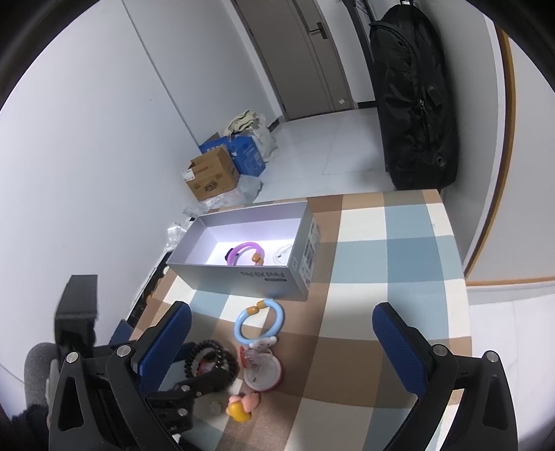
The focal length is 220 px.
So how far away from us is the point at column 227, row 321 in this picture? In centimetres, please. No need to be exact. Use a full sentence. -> Seen from the camera, the point at column 227, row 321 lies at a depth of 23 centimetres.
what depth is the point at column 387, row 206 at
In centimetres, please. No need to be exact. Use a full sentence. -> The point at column 387, row 206 has a depth from the camera of 27 centimetres.
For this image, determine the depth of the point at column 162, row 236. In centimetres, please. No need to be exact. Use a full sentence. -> From where the picture was taken, the point at column 162, row 236 is about 108 centimetres away.
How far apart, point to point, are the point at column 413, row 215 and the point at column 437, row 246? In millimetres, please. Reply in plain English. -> Straight-line distance, the point at column 413, row 215 to the point at column 437, row 246: 59 millimetres.
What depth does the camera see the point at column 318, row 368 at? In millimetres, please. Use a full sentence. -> The z-distance from the camera to the point at column 318, row 368 is 159 millimetres.
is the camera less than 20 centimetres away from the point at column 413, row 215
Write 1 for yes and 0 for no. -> 0
